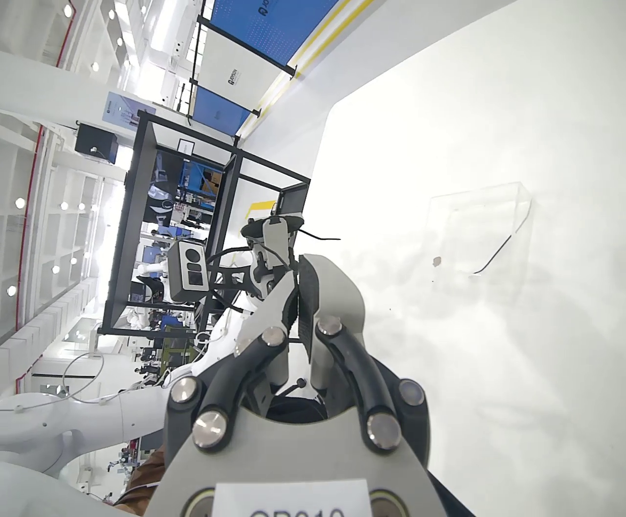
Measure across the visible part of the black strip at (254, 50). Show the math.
Actual size ~ 109.8 cm
Edge pixels: (197, 18), (294, 73)
Size in the image = sqrt((294 - 197)**2 + (73 - 18)**2) = 112 px
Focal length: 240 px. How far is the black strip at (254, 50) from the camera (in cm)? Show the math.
Distance from the camera = focal length * actual size / size in the image = 240 * 109.8 / 112 = 235.3 cm
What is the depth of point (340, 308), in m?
0.089
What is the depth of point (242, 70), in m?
2.833
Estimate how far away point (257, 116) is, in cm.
358.8
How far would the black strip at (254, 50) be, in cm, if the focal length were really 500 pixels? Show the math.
Distance from the camera = focal length * actual size / size in the image = 500 * 109.8 / 112 = 490.2 cm
